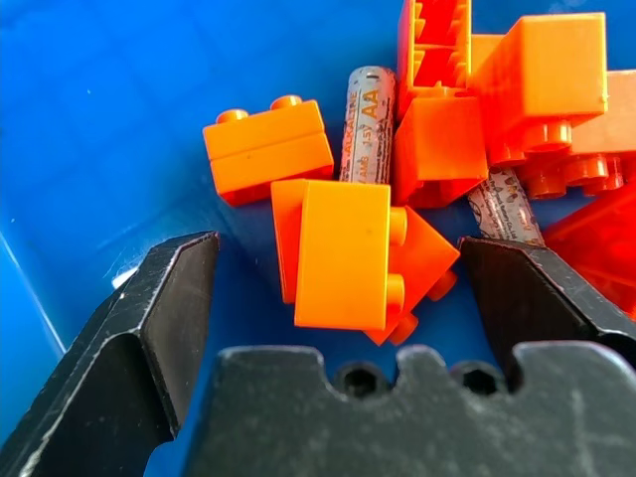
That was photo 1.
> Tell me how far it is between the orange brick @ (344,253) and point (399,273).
Approximately 2.6 cm.
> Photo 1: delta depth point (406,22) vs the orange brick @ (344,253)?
Approximately 2.4 cm.
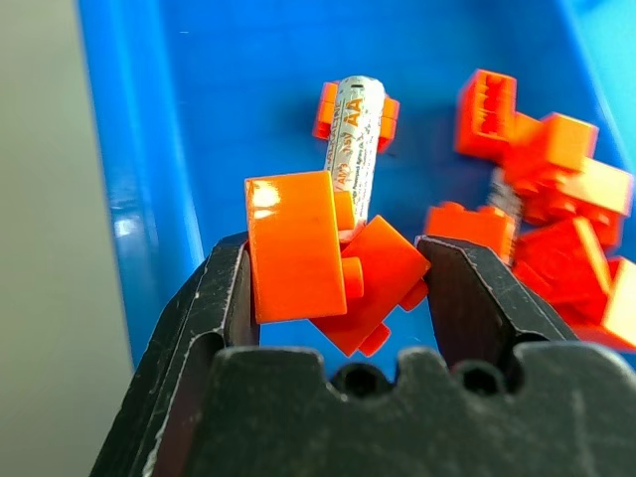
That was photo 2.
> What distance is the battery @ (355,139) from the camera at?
Approximately 14.2 cm.
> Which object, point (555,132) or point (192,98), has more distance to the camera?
Point (192,98).
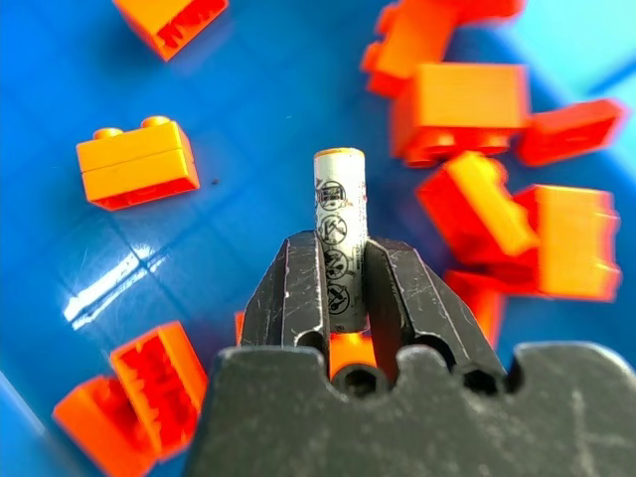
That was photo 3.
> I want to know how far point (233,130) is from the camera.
Approximately 14.9 cm.
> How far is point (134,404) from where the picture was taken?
Approximately 11.3 cm.
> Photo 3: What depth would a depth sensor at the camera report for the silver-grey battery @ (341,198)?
Approximately 10.4 cm.
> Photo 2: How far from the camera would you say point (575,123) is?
Approximately 14.0 cm.
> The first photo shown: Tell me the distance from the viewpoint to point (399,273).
Approximately 10.1 cm.
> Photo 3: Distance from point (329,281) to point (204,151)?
Approximately 7.7 cm.
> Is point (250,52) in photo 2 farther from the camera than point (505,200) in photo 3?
Yes.
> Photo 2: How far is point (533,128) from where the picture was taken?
Approximately 15.2 cm.
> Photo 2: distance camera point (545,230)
Approximately 15.2 cm.
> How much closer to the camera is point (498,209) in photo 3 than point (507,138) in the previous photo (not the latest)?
4.7 cm.
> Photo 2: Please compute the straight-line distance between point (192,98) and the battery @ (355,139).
Approximately 7.6 cm.
